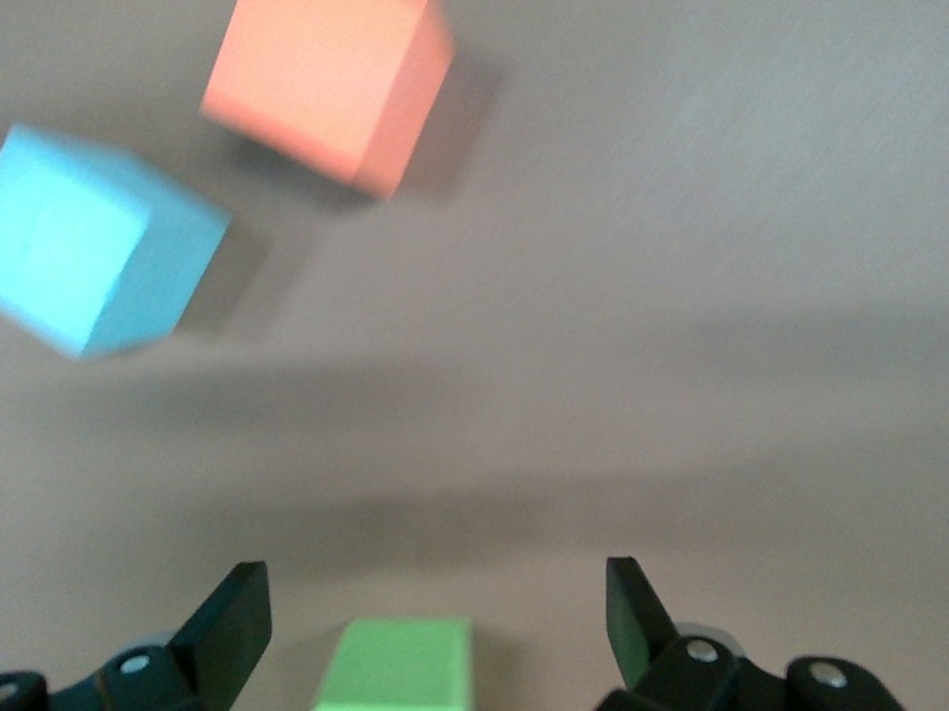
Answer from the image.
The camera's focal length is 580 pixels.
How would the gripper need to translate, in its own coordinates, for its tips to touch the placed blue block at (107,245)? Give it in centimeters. 11.1 centimeters left / 9.4 centimeters up / 3.5 centimeters forward
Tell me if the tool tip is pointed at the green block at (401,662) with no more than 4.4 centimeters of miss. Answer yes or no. no
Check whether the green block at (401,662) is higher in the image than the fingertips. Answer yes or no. no
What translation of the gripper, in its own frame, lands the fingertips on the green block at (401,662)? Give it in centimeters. 2.3 centimeters left / 8.6 centimeters down / 8.1 centimeters forward
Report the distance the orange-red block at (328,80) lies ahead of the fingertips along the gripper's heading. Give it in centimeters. about 4.5 centimeters
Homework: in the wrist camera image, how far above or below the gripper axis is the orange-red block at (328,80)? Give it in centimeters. 14.9 centimeters up
